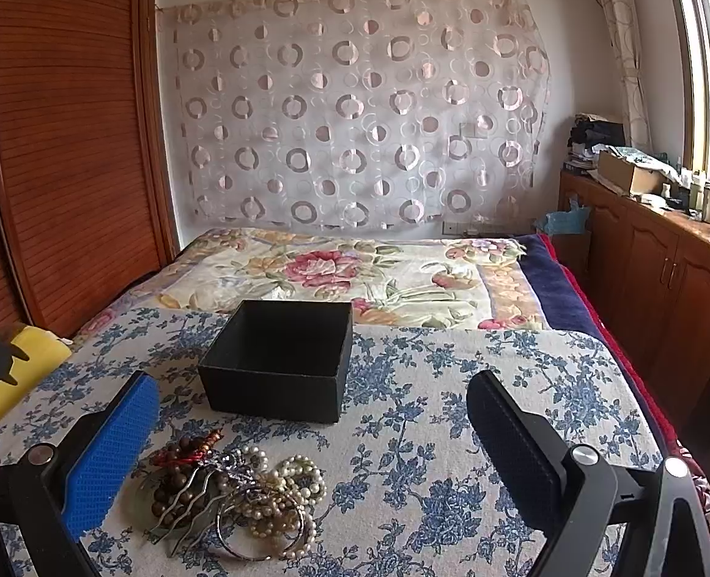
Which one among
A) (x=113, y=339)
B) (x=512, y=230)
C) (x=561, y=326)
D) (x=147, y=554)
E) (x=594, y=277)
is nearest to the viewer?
(x=147, y=554)

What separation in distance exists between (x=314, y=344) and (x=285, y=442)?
0.437ft

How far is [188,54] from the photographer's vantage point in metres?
1.843

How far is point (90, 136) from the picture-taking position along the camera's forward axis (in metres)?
0.914

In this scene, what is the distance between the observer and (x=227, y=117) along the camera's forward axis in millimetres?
2025

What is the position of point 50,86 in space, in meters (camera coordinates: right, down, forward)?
(-0.850, -0.572, 0.689)

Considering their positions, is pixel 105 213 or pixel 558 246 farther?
pixel 558 246

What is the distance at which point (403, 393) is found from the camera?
0.360 metres

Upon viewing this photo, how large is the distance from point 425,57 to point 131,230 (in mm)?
1732

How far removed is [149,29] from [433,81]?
5.764ft

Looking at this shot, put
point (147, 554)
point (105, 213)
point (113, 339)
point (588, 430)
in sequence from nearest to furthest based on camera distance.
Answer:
point (147, 554) → point (588, 430) → point (113, 339) → point (105, 213)

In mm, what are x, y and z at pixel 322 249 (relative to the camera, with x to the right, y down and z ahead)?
(-126, -151, 1471)

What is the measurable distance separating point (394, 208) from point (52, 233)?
5.899 feet

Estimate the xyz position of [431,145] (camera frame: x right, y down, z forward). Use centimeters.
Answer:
(45.0, -80.7, 201.6)

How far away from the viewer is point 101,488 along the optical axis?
6.5cm

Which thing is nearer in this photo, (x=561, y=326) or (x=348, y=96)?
(x=561, y=326)

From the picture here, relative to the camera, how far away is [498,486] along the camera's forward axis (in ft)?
0.833

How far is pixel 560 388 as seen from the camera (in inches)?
13.60

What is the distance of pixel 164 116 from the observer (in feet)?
6.653

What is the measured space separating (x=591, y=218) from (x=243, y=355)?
6.244 feet

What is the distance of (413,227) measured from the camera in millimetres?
2236

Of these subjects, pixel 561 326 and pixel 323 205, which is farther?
pixel 323 205

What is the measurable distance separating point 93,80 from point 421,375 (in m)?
1.280
